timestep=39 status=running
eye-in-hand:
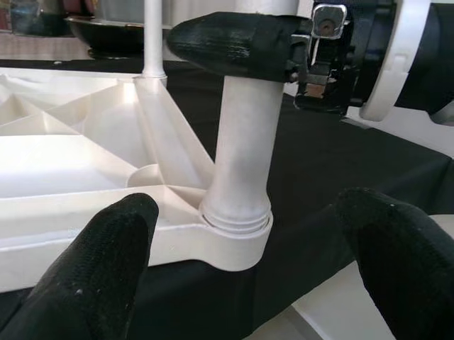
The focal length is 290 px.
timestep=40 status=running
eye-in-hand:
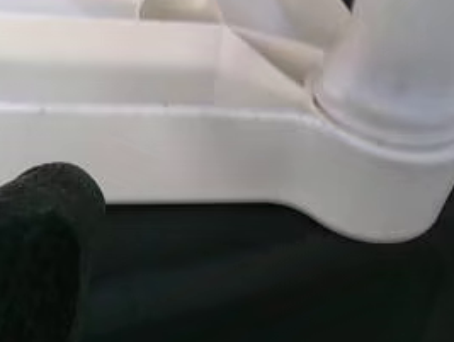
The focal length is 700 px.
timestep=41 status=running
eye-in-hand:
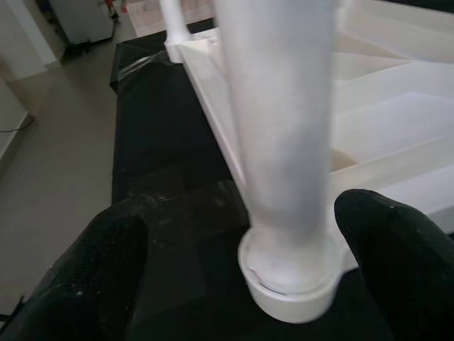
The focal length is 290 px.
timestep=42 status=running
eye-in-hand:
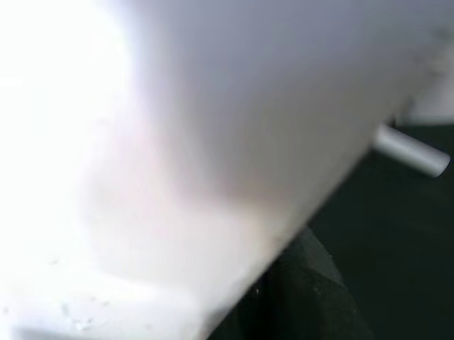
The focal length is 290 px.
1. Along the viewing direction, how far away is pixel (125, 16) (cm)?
10.6 centimetres.
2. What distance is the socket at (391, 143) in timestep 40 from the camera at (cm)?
19.8 centimetres.
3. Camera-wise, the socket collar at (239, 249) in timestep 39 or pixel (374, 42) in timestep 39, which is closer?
Pixel (374, 42) in timestep 39.
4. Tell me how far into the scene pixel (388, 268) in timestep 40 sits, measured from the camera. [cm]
23.8 centimetres.
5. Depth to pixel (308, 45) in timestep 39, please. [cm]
13.3 centimetres.
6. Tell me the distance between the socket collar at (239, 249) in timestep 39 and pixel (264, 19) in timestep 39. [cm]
14.8 centimetres.
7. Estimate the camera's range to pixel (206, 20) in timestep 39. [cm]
14.6 centimetres.
